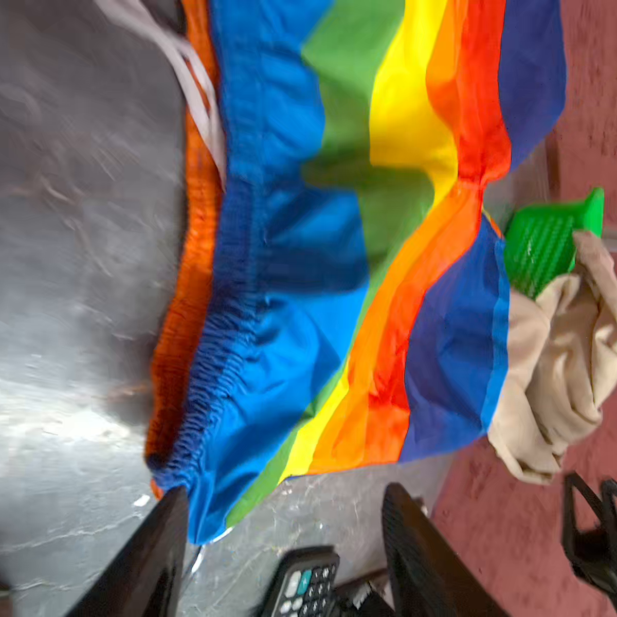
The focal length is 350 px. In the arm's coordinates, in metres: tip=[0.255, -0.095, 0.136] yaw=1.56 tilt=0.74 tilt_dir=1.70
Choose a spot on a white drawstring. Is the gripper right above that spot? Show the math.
White drawstring: pixel (152, 33)
Where the gripper would land: (116, 338)
Offset right in the picture ~ 0.038 m
Offset up in the picture ~ 0.132 m
Picture right, in the arm's axes = (cos(yaw), sin(yaw)) = (cos(1.56), sin(1.56)) = (0.011, 1.000)
Picture up, in the arm's axes = (-sin(yaw), cos(yaw)) = (-1.000, 0.011)
Move = offset right * picture right + offset up * picture up = 0.038 * (0.011, 1.000) + 0.132 * (-1.000, 0.011) = (-0.132, 0.039) m
New position = tip + move = (0.255, -0.095) + (-0.132, 0.039) = (0.123, -0.056) m
Length of the move = sqrt((-0.132)**2 + 0.039**2) = 0.138 m
Lined up (within 0.02 m)? 0.138 >= 0.02, so no
